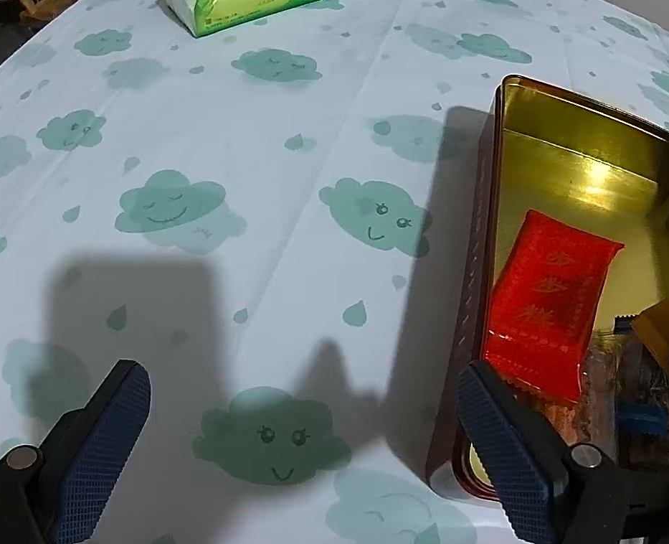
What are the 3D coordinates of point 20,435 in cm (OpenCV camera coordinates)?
(-15.7, 8.7, 17.2)

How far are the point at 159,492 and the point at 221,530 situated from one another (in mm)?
32

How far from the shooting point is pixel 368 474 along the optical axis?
179 mm

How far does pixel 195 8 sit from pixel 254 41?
0.060 metres

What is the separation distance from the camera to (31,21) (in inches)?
40.03

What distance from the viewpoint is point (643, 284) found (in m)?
0.229

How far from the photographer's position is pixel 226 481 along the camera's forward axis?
0.570ft

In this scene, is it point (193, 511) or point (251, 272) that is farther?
point (251, 272)

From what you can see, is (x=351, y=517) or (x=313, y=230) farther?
(x=313, y=230)

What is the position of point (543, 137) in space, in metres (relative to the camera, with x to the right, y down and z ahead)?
(0.144, -0.089, 0.268)

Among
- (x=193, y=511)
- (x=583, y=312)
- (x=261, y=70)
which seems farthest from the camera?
(x=261, y=70)

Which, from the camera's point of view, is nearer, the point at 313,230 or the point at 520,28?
the point at 313,230

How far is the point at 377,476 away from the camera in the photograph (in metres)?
0.178

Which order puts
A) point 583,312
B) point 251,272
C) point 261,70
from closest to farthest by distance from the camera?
point 583,312, point 251,272, point 261,70

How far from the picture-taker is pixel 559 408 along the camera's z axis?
17.3 centimetres

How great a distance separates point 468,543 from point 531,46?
0.401m

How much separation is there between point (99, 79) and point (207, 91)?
0.357 ft

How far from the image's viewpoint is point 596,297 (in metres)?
0.190

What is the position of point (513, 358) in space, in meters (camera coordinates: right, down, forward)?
(0.081, 0.040, 0.187)

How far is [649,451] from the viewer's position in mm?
161

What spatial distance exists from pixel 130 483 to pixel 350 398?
109 mm

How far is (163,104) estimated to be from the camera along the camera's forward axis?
0.952 ft

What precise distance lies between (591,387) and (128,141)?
12.29 inches
